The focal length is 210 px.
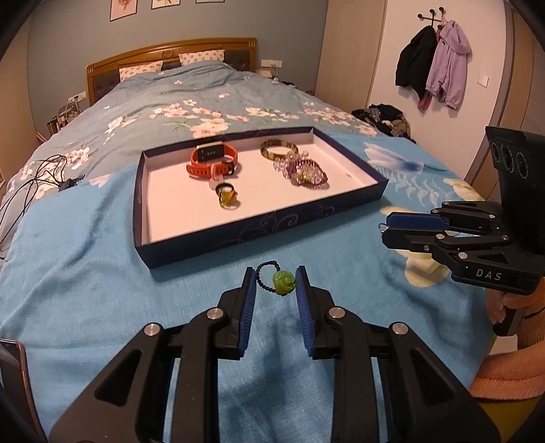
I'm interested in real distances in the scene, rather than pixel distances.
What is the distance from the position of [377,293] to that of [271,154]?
234mm

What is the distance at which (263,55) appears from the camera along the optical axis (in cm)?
179.9

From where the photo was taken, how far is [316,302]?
0.289 ft

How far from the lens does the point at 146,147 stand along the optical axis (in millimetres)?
420

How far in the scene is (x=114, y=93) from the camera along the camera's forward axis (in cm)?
107.1

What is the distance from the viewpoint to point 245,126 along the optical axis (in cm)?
56.2

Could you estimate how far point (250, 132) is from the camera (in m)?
0.317

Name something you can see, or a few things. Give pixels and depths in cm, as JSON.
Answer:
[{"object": "tray", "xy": [258, 235], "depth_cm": 19.7}]

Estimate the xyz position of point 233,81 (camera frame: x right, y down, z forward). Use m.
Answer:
(-0.310, -1.099, 1.384)

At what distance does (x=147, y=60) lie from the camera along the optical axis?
127.9 cm

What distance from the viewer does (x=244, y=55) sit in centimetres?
165.1

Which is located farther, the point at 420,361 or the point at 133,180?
the point at 133,180

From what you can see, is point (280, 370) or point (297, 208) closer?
point (280, 370)

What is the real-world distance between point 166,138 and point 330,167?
0.396 m

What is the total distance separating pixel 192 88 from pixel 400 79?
1563mm

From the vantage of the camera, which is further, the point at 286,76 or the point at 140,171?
the point at 286,76

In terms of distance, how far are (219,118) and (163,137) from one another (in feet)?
0.705

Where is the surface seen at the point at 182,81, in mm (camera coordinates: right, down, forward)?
(-716, -1105, 1288)
